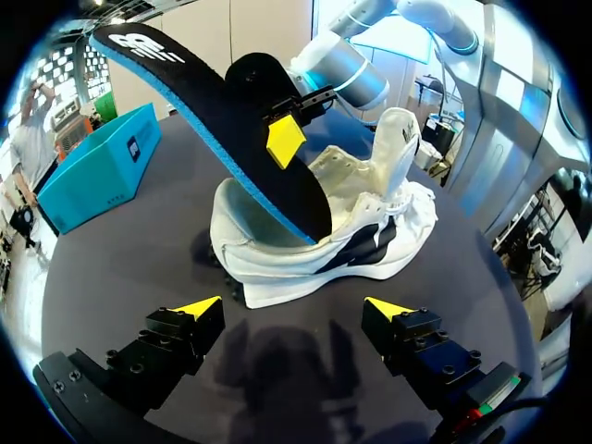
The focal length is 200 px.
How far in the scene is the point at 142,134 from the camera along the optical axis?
356 millimetres

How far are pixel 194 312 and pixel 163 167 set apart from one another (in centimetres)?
43.0

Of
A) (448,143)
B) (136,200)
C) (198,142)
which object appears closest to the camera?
(136,200)

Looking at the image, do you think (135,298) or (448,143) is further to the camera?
(448,143)

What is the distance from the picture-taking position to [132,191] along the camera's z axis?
29.6 cm

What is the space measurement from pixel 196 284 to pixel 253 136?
17.9 centimetres

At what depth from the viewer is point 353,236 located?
15.0cm

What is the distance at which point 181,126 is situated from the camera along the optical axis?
55.1cm

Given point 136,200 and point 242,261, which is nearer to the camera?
point 242,261

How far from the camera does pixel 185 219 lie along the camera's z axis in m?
0.267

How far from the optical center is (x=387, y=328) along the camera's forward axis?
0.075 m

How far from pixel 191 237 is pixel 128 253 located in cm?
12.0

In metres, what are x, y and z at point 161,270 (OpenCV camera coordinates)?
(-0.174, 0.058, 0.209)

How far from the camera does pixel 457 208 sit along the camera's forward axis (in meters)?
0.307

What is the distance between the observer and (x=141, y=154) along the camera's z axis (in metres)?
0.346

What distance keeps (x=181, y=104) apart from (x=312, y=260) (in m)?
0.132

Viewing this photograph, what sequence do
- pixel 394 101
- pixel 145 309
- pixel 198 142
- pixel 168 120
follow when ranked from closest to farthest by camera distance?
pixel 145 309 → pixel 198 142 → pixel 168 120 → pixel 394 101

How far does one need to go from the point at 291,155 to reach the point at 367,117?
2.728 m

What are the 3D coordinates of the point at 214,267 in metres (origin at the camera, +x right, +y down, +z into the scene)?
(-0.097, 0.050, 0.219)

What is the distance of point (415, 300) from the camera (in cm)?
19.3

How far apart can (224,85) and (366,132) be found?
0.512 metres

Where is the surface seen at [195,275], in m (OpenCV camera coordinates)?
(-0.119, 0.059, 0.210)

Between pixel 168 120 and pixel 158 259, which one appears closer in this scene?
pixel 158 259
